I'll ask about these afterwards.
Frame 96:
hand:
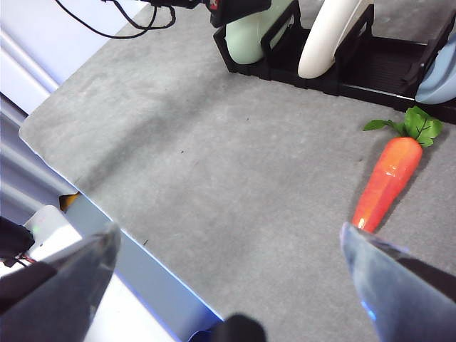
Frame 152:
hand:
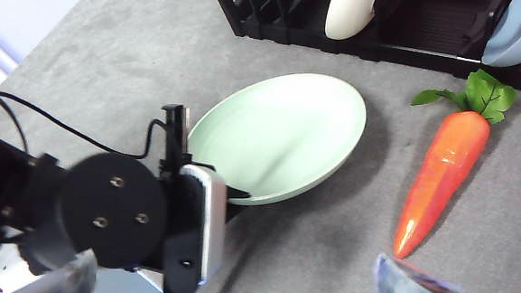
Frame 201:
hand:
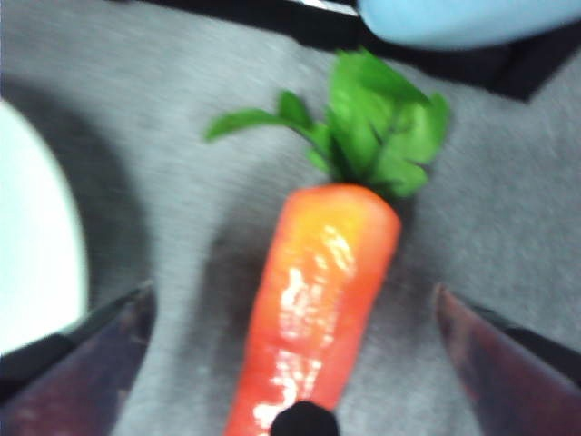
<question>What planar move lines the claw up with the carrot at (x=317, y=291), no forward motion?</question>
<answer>0.2in right, then 0.3in up</answer>
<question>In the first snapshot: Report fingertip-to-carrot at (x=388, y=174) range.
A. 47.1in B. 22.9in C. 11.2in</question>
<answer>C</answer>
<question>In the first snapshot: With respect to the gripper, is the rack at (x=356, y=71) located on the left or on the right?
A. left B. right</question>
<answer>B</answer>
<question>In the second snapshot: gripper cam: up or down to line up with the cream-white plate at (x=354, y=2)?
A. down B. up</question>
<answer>B</answer>
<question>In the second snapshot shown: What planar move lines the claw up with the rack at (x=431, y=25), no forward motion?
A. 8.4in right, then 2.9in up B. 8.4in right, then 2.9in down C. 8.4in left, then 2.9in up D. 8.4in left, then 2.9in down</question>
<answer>A</answer>
